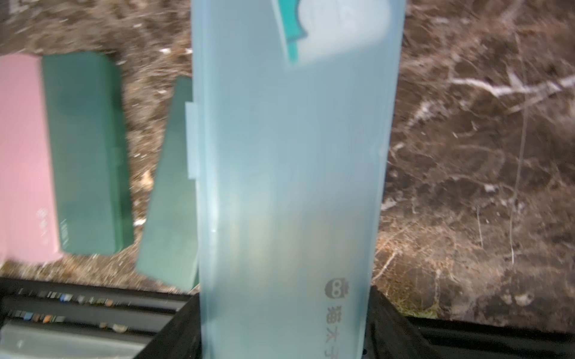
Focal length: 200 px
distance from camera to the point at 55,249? 0.233 m.
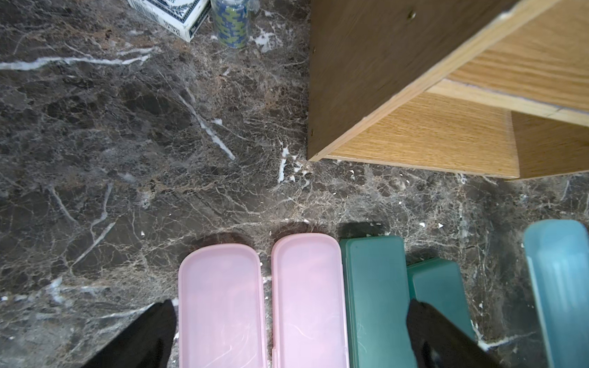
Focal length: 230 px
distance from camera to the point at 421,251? 0.297 m.
